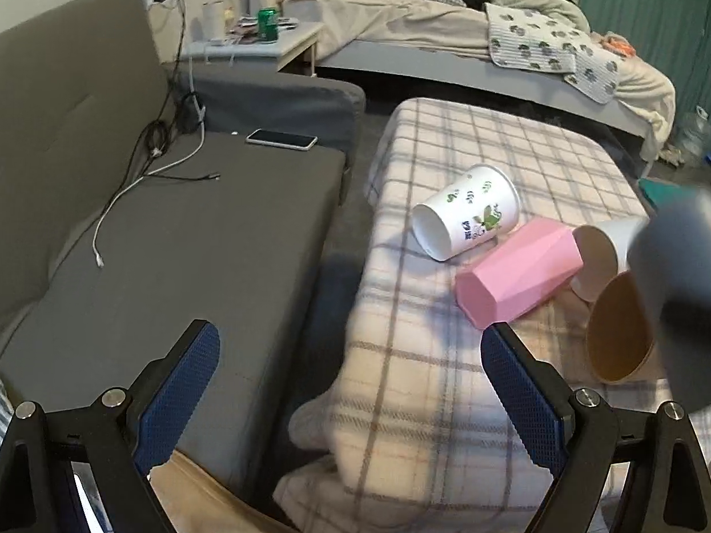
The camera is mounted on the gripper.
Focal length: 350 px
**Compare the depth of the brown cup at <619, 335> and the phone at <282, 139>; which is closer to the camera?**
The brown cup.

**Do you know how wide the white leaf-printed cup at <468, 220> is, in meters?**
0.057 m.

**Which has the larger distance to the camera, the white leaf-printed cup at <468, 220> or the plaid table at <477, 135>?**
The plaid table.

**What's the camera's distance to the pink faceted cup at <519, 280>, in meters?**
0.228 m.

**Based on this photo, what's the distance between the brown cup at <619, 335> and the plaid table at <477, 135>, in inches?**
14.2 in.

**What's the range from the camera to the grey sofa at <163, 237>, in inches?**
22.8 in.

